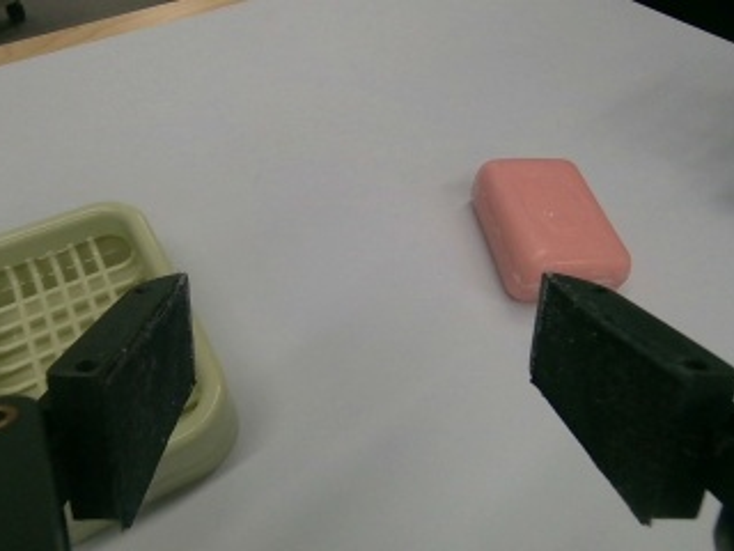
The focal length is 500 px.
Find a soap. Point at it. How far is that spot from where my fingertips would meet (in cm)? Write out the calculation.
Where the fingertips would meet: at (354, 308), depth ≈ 11.4 cm
Soap: at (549, 228), depth ≈ 22.7 cm
Forward = object depth - fingertip depth = 22.7 - 11.4 = 11.3 cm
Right of the fingertips ≈ 9.9 cm
Down from the fingertips ≈ -2.9 cm
Distance = √(forward² + right² + down²) = √(11.3² + 9.9² + (-2.9)²) = 15.3 cm
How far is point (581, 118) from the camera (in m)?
0.33
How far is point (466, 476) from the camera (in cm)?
18.5
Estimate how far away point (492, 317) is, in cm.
22.9
